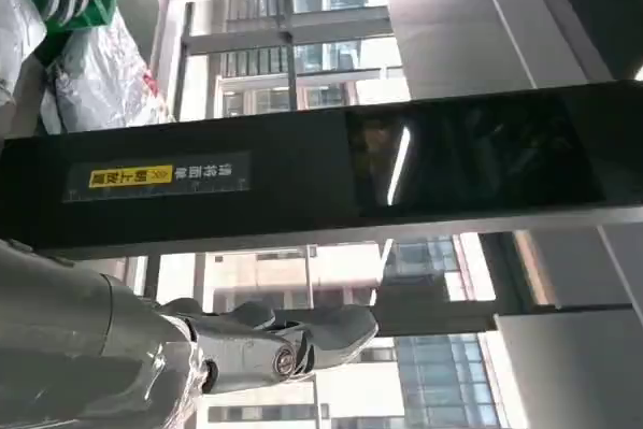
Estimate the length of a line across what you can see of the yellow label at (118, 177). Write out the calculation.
Real size ~ 9.3 cm
Edges: (89, 179), (172, 174)
Size in the image = sqrt((172 - 89)**2 + (179 - 174)**2) = 83 px
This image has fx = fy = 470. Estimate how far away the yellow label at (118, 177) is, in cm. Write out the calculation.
Depth = focal length * real size / size in the image = 470 * 9.3 / 83 = 52.7 cm
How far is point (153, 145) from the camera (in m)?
0.512
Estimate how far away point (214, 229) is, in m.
0.456
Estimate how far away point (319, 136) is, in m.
0.491
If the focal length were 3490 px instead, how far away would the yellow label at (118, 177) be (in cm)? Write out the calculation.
Depth = focal length * real size / size in the image = 3490 * 9.3 / 83 = 391.0 cm
